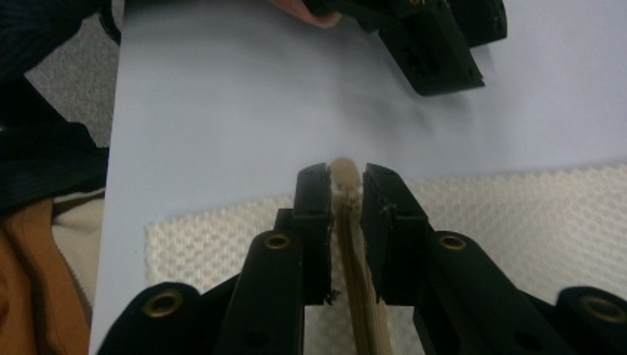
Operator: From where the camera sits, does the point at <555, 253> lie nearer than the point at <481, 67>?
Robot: Yes.
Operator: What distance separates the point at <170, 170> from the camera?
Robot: 0.139 m.
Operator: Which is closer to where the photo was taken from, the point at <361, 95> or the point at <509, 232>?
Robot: The point at <509, 232>.
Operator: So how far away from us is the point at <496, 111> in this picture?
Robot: 0.149 m.
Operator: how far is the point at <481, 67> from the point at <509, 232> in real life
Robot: 0.082 m.
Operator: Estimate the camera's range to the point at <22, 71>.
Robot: 0.154 m.
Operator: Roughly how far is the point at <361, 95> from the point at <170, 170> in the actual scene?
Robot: 0.093 m.
